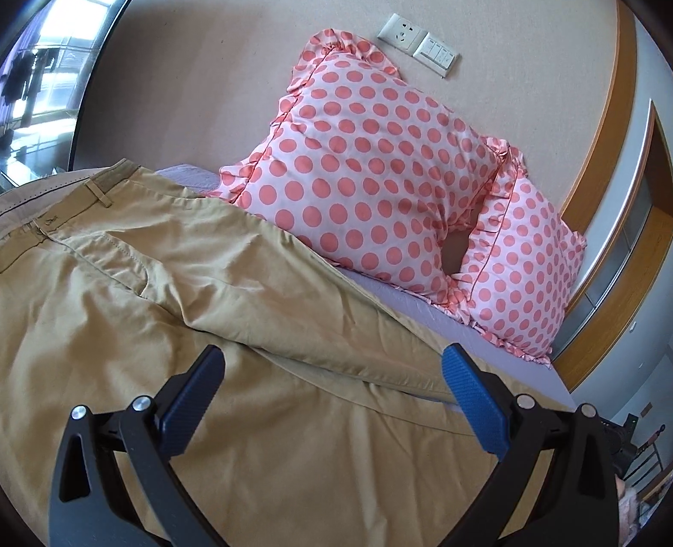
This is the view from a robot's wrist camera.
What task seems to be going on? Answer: The gripper seems to be handling or folding clothing laid out on a bed.
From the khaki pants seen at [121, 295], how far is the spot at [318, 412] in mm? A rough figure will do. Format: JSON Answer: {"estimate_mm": 174}
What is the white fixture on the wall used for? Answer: Supplying power and switching electricity
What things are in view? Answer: Khaki pants, two polka-dot pillows, a wall outlet with switches, a dark glossy screen, wood trim and a black gripper with blue pads.
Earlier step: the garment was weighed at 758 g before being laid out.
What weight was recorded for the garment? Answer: 758 g
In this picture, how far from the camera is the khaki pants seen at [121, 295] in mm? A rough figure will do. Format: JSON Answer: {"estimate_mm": 147}
